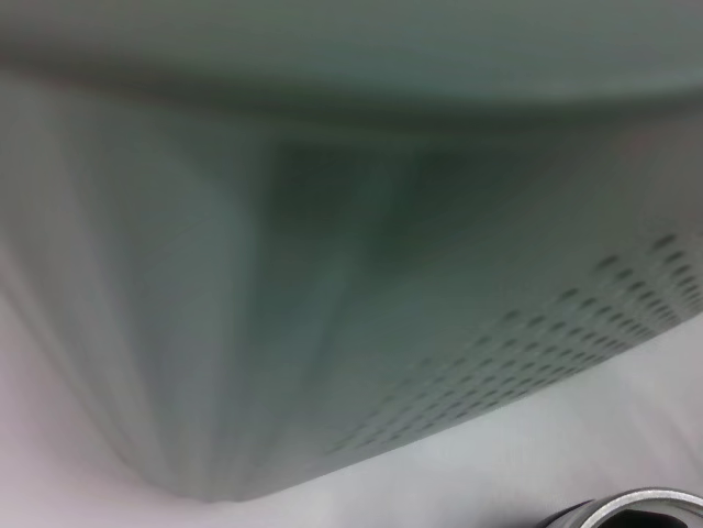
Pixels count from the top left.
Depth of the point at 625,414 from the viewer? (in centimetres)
~23.5 centimetres
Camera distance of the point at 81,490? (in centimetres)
~18.7 centimetres
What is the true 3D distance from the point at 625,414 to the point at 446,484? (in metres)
~0.072 metres
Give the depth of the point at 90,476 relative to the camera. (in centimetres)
~18.9 centimetres
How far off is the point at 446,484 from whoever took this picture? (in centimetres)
~21.0 centimetres
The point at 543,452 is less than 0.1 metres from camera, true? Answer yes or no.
no
